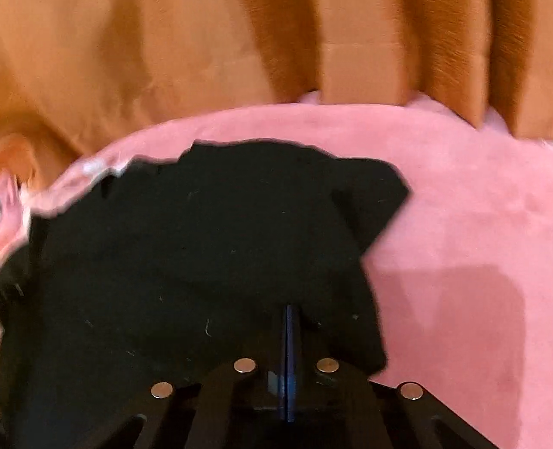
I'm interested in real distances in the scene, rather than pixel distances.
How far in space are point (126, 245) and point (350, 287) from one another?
0.16 m

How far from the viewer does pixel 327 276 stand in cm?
13.3

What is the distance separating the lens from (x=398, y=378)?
0.365 ft

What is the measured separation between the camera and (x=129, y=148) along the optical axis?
0.26 m

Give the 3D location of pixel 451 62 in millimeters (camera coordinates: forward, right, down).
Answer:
(159, 148, -147)

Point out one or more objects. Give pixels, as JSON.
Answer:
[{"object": "blanket", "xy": [505, 216]}]

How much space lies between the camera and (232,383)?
67mm

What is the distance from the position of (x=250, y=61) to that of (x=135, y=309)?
215 mm

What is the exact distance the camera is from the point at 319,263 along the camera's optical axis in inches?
5.42

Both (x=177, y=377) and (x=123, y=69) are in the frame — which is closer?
(x=177, y=377)

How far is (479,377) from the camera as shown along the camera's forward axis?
0.10 meters

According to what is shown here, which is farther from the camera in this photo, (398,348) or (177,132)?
(177,132)

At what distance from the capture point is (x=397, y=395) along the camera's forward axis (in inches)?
2.34

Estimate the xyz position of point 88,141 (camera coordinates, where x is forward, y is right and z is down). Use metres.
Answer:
(0.260, -0.240, -0.110)

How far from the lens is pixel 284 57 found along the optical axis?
204 millimetres

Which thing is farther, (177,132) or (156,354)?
(177,132)

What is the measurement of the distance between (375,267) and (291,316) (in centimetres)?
7.2

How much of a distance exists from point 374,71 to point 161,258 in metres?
0.22
